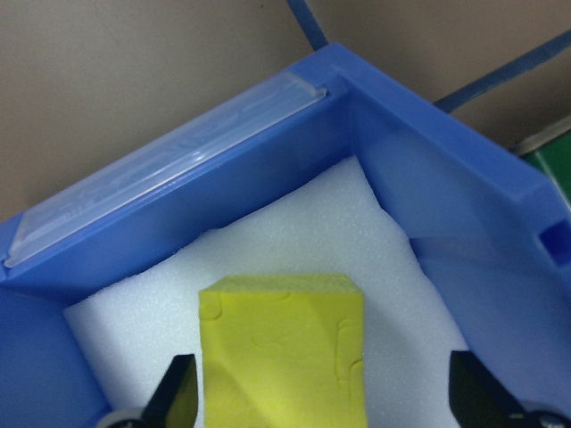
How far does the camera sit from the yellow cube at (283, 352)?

14.6 centimetres

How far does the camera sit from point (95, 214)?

18.1 centimetres

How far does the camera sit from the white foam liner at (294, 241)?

21.1 centimetres

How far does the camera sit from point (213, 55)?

25.2 centimetres

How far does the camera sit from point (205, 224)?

21.0 centimetres

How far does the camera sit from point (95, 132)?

25.2 centimetres

